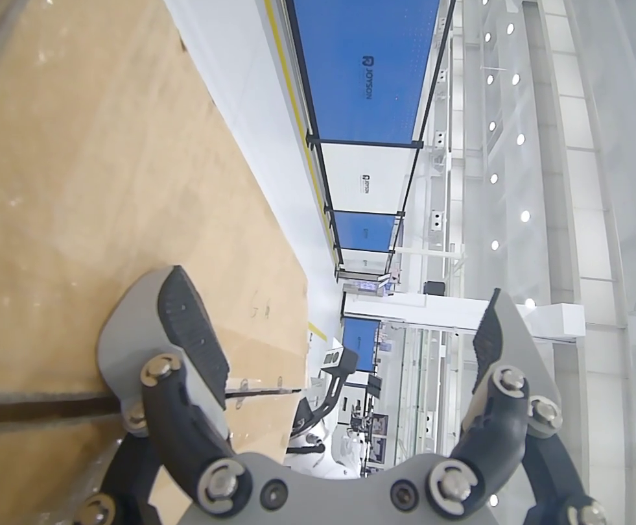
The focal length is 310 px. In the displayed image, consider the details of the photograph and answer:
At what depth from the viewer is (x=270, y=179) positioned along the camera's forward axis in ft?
8.028

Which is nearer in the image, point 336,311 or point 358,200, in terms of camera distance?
point 358,200

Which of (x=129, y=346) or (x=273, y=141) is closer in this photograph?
(x=129, y=346)

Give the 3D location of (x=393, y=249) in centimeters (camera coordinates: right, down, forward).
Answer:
(135.4, -23.2, 545.3)

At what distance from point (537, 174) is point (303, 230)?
520.8 centimetres

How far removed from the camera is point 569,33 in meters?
5.449

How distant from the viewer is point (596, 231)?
4.936 m

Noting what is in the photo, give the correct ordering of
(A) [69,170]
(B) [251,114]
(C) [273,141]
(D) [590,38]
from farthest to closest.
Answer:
1. (D) [590,38]
2. (C) [273,141]
3. (B) [251,114]
4. (A) [69,170]

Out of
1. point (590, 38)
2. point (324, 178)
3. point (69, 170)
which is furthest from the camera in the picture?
point (590, 38)

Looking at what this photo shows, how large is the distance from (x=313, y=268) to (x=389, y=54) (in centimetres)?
275.4

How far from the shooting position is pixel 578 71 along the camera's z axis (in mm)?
5329

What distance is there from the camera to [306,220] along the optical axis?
371.5 centimetres

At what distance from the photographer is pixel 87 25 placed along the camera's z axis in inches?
2.97

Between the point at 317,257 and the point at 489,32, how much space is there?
7.176m

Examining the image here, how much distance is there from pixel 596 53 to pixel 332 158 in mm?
5570

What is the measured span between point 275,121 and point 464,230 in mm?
5755

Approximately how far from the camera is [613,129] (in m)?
4.698

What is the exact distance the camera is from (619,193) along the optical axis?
15.316 ft

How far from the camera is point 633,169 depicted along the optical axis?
437.2 centimetres

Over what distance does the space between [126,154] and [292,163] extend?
2.969 m

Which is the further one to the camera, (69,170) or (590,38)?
(590,38)

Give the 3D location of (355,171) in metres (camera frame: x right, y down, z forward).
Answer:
(0.439, -1.048, 3.597)

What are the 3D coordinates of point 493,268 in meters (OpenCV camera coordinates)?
(3.863, 0.122, 6.538)
